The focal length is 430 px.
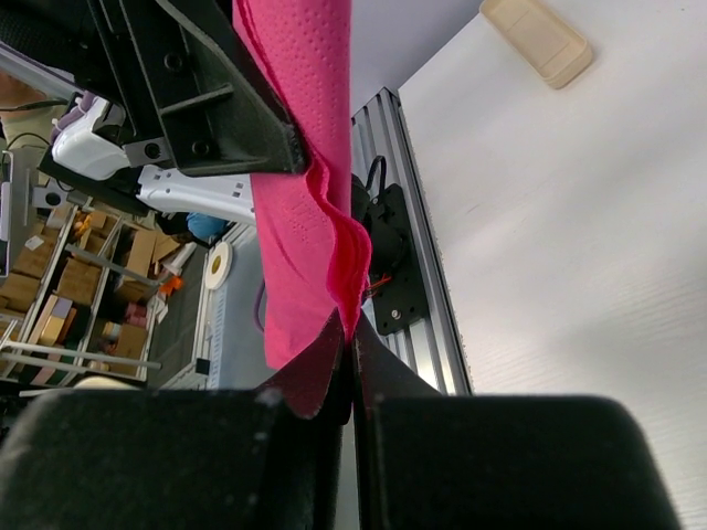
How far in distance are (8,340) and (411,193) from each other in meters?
3.541

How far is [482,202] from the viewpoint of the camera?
0.459m

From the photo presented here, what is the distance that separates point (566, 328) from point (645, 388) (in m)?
0.070

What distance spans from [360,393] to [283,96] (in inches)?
2.74

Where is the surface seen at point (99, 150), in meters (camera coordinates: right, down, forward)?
(-0.230, -0.103, 0.386)

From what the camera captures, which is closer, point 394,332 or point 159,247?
point 394,332

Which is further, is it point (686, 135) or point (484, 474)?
point (686, 135)

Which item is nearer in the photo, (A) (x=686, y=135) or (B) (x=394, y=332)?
(A) (x=686, y=135)

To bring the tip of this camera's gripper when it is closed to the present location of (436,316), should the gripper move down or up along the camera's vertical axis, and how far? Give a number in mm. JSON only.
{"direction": "down", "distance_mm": 35}

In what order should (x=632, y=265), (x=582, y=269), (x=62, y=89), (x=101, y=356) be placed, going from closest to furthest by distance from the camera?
(x=632, y=265), (x=582, y=269), (x=62, y=89), (x=101, y=356)

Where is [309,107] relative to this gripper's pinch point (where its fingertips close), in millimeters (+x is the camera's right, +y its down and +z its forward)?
(-7, -53, -52)

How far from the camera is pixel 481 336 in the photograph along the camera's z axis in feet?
1.323

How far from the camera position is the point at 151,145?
6.57 inches

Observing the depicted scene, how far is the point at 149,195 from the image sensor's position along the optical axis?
0.481 m

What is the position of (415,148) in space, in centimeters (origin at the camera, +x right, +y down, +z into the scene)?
(8.1, -15.5, 57.7)

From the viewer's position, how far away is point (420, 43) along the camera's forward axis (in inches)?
25.17

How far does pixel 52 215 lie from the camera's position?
11.818 feet

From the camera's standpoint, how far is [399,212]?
1.762ft

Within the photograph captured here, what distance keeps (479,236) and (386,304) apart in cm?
13.0

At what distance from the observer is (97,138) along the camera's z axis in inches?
14.01

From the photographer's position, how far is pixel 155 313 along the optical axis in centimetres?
378.1

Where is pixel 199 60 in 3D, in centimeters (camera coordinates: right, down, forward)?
(-5.2, -6.9, 14.4)

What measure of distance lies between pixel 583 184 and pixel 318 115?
1.162 ft

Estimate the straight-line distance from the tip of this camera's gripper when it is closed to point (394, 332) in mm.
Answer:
343

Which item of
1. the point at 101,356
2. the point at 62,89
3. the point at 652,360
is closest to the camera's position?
the point at 652,360

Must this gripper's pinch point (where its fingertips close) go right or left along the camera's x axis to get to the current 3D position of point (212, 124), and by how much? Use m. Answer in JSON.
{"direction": "left", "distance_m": 0.049}
